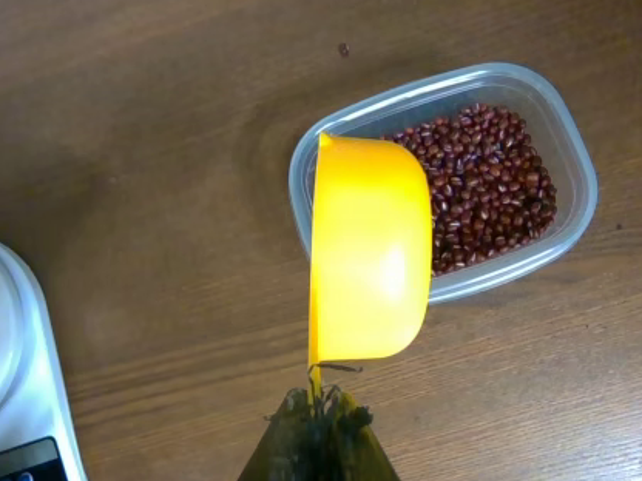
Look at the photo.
| deeper of the spot at (155, 20) and the spot at (310, 464) | The spot at (155, 20). |
| the spot at (533, 292)-the spot at (574, 127) closer to camera | The spot at (574, 127). |
| camera range to the spot at (375, 423) | 33 cm. |
| estimated depth of the spot at (610, 386) | 31 cm. |
| the spot at (607, 56) depth from viewpoint | 35 cm. |
| 3D dist the spot at (610, 386) to the spot at (574, 127) | 17 cm. |
